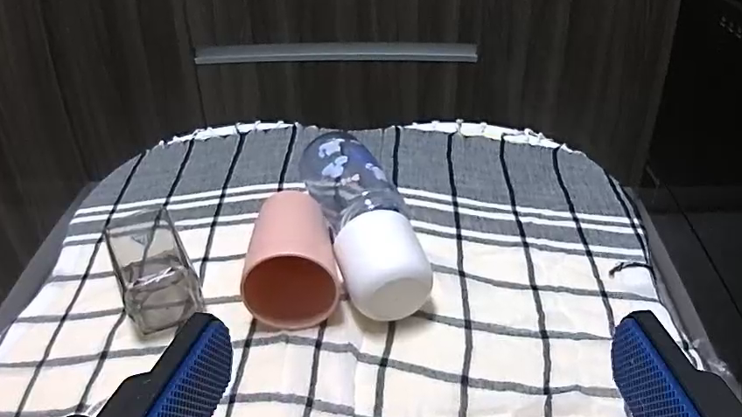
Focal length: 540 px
The estimated depth of the pink cup from the camera is four hundred eleven millimetres.
The real-world width of the pink cup is close to sixty-five millimetres.
Measured across, the white cap located at (381,256) comes to sixty-two millimetres.
A string stretched from the pink cup located at (289,288) to the white cap located at (381,256) would measure eighty-five millimetres.
